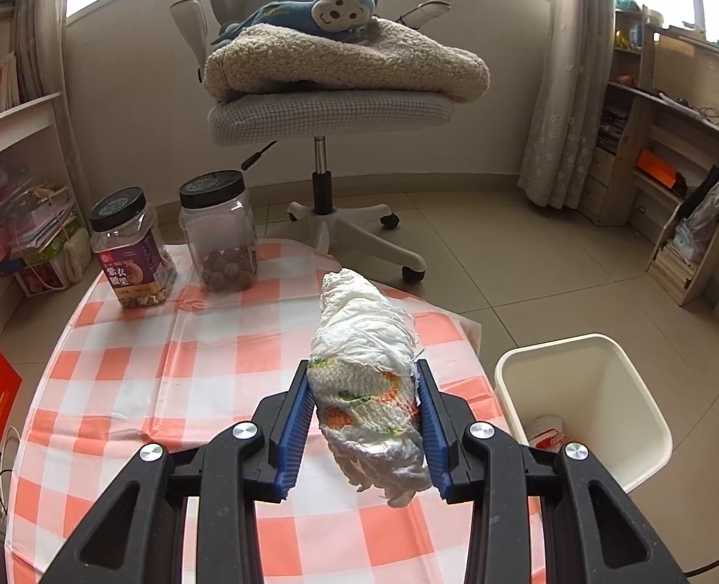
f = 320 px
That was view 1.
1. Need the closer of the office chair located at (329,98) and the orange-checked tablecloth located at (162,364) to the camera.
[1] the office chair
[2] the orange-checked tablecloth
2
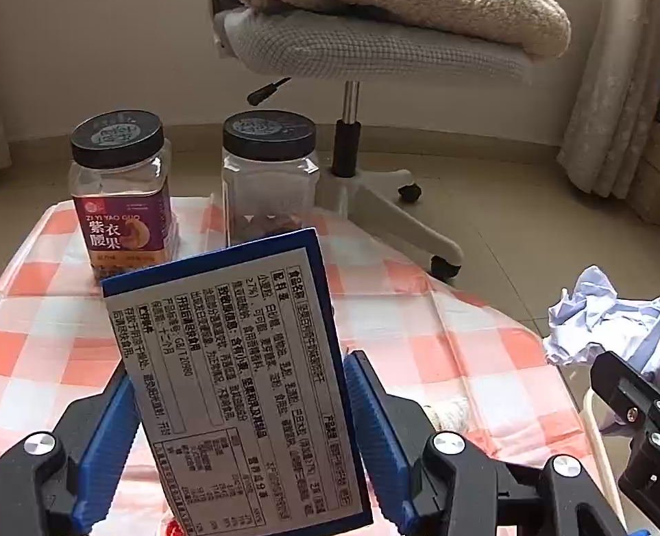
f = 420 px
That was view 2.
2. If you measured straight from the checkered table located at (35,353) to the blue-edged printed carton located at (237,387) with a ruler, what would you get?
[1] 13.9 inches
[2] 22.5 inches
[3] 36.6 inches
1
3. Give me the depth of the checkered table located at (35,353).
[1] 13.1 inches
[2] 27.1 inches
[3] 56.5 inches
1
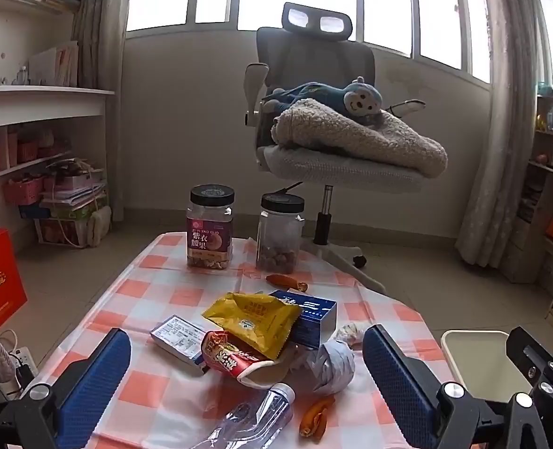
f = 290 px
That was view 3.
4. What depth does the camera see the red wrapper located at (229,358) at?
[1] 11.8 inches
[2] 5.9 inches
1
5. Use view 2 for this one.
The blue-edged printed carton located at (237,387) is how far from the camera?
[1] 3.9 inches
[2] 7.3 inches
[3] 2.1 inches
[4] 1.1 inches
1
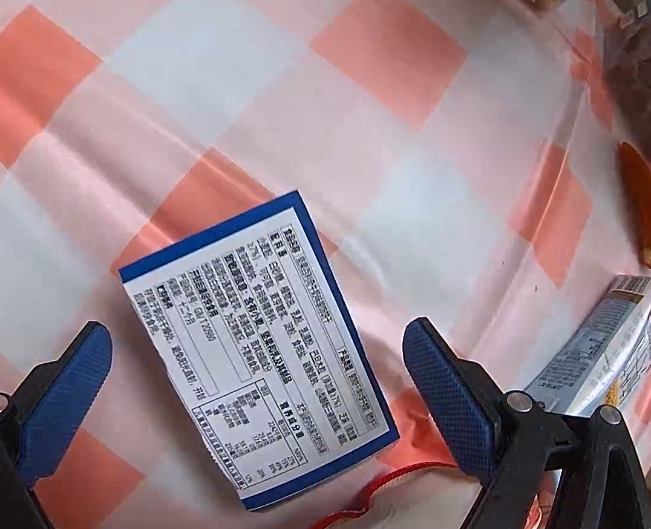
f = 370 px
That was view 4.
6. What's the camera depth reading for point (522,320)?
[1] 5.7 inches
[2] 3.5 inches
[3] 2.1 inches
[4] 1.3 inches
1
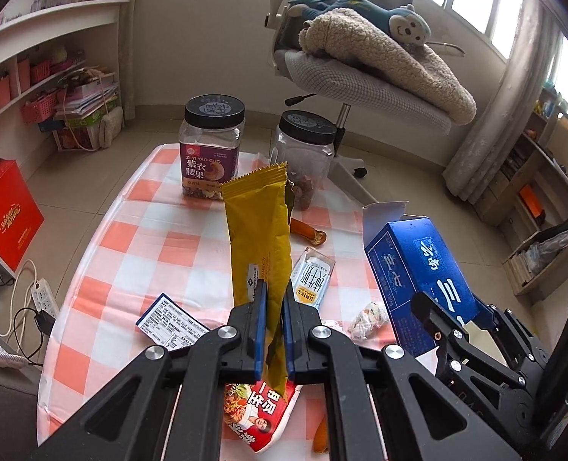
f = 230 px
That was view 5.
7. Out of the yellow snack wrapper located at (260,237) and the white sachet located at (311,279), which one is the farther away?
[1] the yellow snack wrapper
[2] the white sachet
2
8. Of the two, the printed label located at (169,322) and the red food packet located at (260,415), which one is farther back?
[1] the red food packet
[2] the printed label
2
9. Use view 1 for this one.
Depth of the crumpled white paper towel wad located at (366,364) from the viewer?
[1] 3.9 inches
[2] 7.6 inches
1
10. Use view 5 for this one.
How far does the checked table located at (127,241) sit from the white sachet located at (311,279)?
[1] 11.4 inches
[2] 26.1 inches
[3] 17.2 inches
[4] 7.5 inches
1
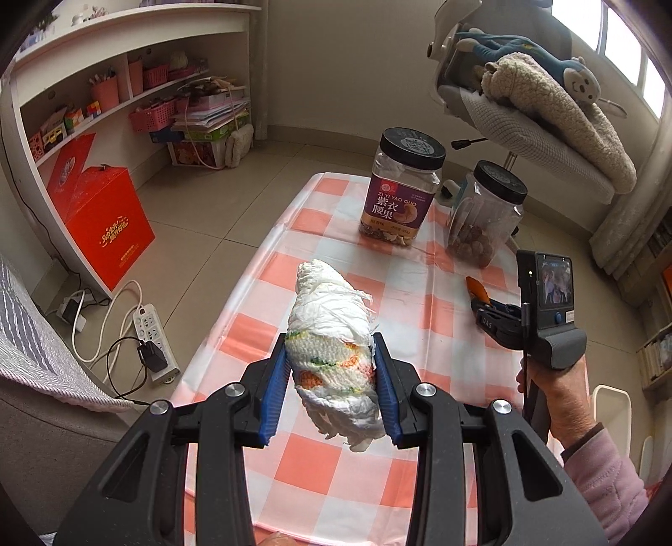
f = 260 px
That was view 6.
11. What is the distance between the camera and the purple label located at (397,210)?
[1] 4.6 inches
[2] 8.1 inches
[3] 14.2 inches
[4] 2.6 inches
3
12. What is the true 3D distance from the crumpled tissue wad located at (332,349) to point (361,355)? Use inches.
0.5 inches
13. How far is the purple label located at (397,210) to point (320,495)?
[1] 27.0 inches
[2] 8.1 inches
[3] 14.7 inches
3
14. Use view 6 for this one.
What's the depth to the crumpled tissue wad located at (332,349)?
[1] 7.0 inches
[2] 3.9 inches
2
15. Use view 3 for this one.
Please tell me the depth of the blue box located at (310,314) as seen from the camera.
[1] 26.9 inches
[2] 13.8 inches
2
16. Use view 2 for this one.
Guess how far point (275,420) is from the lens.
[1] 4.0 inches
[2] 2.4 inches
1
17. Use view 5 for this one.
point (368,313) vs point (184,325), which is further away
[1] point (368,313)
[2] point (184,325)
1
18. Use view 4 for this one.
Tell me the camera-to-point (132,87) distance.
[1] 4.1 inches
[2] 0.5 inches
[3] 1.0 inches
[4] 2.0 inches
1
